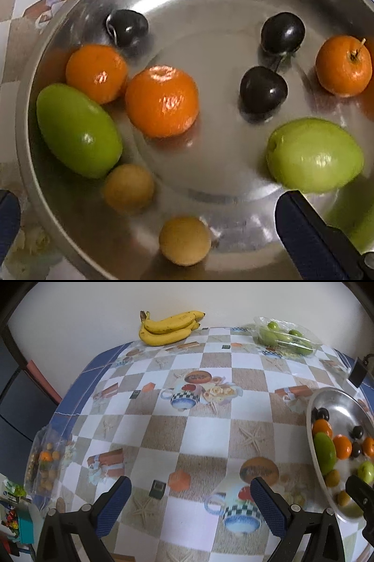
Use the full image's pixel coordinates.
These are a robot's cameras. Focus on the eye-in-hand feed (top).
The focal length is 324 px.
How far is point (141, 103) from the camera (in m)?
0.17
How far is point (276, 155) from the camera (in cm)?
14.4
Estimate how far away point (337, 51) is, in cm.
16.0
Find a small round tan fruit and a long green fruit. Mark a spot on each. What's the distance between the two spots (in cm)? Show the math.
Small round tan fruit: pixel (185, 240), depth: about 14.6 cm
Long green fruit: pixel (79, 130), depth: about 16.1 cm
Offset in the image plane: about 7.5 cm
Depth offset = 16.1 - 14.6 = 1.5 cm
Straight-line distance = sqrt(offset in the image plane^2 + depth offset^2) = sqrt(7.5^2 + 1.5^2) = 7.6 cm
